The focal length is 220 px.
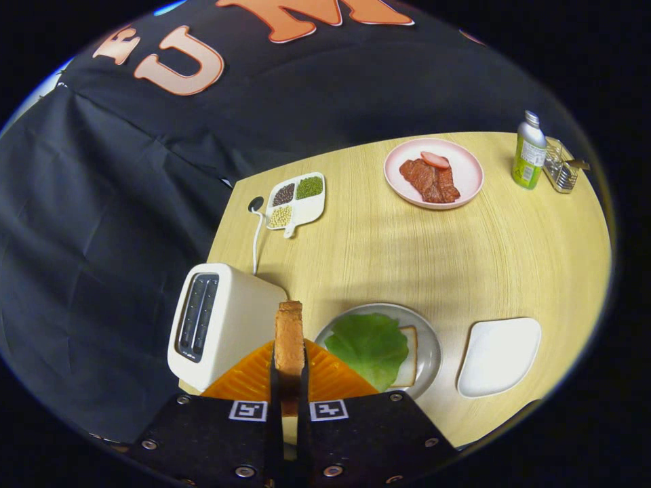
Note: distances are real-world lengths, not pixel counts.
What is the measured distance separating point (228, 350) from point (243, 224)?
426mm

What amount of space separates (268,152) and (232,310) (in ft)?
2.376

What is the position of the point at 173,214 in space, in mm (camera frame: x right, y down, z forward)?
(-647, -156, 789)

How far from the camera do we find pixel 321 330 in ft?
1.020

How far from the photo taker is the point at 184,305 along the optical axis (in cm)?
28.2

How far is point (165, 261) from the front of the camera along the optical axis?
29.26 inches

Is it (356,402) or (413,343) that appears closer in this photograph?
(356,402)

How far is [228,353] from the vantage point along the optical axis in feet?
0.753

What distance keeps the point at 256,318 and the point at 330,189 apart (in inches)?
13.86

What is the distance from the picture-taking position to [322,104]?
494 millimetres

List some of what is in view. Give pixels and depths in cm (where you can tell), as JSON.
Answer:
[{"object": "small wire rack", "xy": [560, 169]}, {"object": "grey plate", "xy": [430, 346], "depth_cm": 24.9}, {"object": "pink plate", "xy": [464, 179], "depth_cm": 35.1}, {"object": "white cable", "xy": [255, 237]}, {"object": "cream toaster", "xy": [220, 322], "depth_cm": 23.3}, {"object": "green bottle", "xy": [528, 152]}]

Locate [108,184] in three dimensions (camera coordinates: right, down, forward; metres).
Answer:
(-0.843, -0.295, 0.532)

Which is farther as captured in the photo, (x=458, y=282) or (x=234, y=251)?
(x=234, y=251)

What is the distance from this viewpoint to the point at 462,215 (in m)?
0.332

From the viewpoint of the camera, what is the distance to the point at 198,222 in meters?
0.875

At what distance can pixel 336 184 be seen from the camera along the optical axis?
49.6 centimetres

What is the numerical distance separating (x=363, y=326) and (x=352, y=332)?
18 mm

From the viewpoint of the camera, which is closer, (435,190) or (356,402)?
(356,402)
